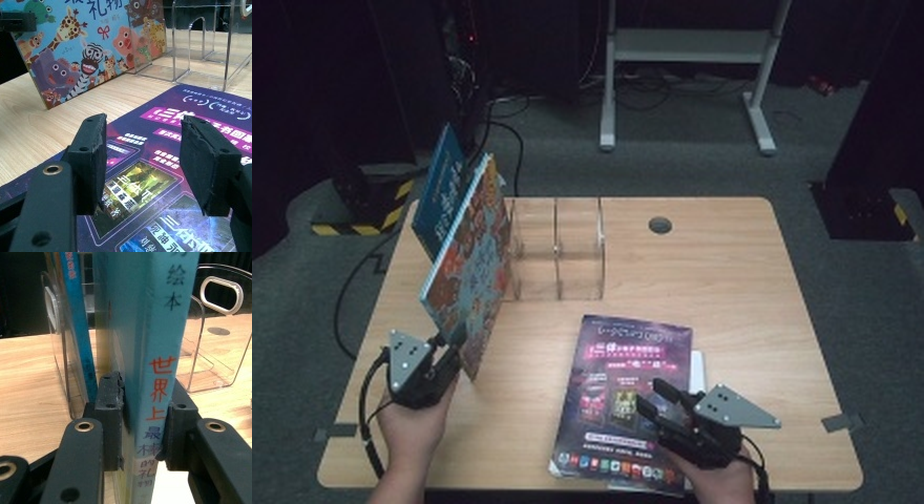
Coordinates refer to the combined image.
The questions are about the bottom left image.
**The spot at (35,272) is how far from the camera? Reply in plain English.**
The z-distance from the camera to the spot at (35,272) is 59.8 in.

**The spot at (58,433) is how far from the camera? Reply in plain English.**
The z-distance from the camera to the spot at (58,433) is 9.8 in.

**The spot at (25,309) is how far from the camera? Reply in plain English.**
The z-distance from the camera to the spot at (25,309) is 67.7 in.

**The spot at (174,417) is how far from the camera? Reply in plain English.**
The z-distance from the camera to the spot at (174,417) is 3.0 in.

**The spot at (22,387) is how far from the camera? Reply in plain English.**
The z-distance from the camera to the spot at (22,387) is 12.4 in.

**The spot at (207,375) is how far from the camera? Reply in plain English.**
The z-distance from the camera to the spot at (207,375) is 14.2 in.

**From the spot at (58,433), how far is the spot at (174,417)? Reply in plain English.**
The real-world distance between the spot at (58,433) and the spot at (174,417) is approximately 8.0 in.

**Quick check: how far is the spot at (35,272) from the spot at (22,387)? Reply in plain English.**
The distance from the spot at (35,272) to the spot at (22,387) is 58.6 in.

